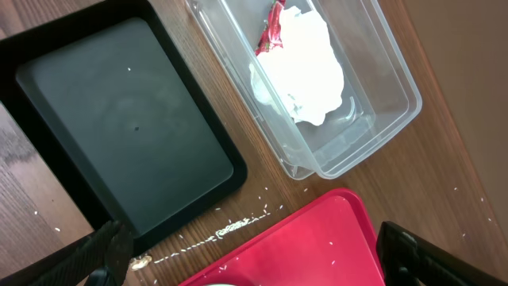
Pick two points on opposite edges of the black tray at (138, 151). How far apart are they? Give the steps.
Actual span ≈ 27.7 cm
Opposite edges: (56, 20), (179, 226)
Apparent span = √((179 - 56)² + (226 - 20)²) = 240 px
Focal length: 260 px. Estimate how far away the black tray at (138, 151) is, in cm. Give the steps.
Distance = focal length · actual span / apparent span = 260 · 27.7 / 240 = 30.0 cm
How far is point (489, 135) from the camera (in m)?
0.529
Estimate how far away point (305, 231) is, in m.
0.401
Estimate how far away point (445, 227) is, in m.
0.493
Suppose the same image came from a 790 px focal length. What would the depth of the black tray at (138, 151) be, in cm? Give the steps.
Distance = focal length · actual span / apparent span = 790 · 27.7 / 240 = 91.2 cm
